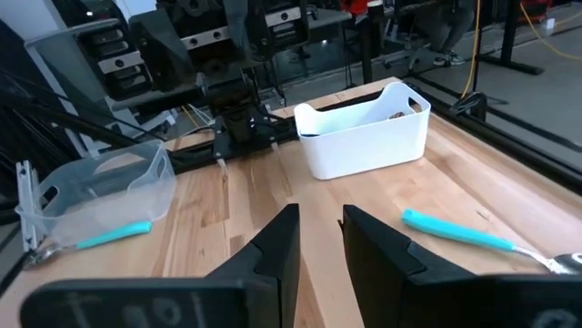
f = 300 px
Input: Turning the picture a quarter turn clockwise, is the teal handle at [416, 220] then below or above the teal-handled spoon at [138, 228]?
Output: below
Input: If the photo were cut along a vertical line running between the teal handle at [416, 220] and the teal-handled spoon at [138, 228], which piece would hold the teal handle at [416, 220], the right or left one?
Output: right
